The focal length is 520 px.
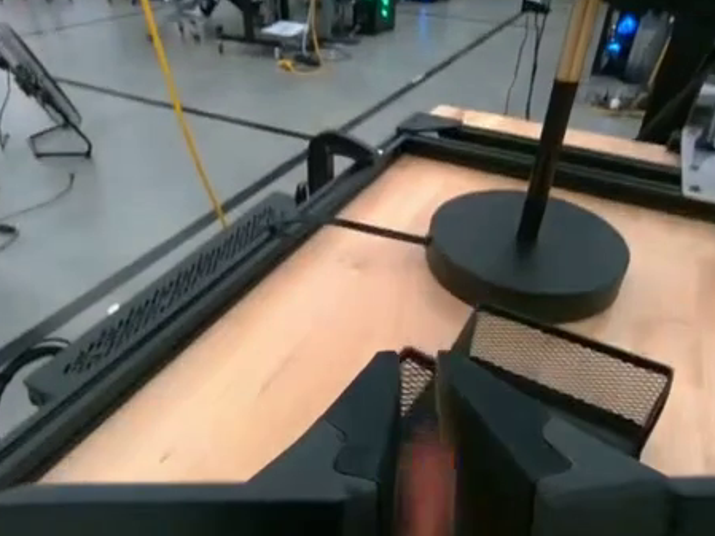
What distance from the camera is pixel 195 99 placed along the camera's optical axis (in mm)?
3376

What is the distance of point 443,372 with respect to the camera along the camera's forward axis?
9.6cm

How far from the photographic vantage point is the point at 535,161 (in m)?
0.364

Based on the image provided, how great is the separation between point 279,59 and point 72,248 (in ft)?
8.591

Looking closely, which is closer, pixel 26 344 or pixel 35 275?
pixel 26 344

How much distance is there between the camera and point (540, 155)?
359 mm

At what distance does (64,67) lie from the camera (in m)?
3.921

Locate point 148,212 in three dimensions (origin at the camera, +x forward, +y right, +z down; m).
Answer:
(2.233, -0.897, -0.239)

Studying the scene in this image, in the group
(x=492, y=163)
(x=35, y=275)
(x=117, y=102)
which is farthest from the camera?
(x=117, y=102)

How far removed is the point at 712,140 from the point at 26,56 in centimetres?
294.3

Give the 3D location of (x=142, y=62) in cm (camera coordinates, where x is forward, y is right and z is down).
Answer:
(403.6, -166.8, -159.6)

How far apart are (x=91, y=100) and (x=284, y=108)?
1267 mm

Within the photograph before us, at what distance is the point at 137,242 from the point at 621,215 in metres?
1.913

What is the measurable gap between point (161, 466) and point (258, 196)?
217.6 centimetres

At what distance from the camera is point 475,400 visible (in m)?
0.079

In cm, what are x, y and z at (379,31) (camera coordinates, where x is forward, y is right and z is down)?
(492.7, 21.5, -225.7)

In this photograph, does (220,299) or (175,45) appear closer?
(220,299)

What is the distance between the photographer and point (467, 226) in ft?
1.341

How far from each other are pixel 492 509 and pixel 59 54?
5101 mm

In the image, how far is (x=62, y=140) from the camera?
2820 mm

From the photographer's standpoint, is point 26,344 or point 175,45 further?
point 175,45

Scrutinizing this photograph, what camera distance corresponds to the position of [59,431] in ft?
0.859

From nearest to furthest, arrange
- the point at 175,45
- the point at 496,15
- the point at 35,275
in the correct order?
the point at 35,275
the point at 175,45
the point at 496,15
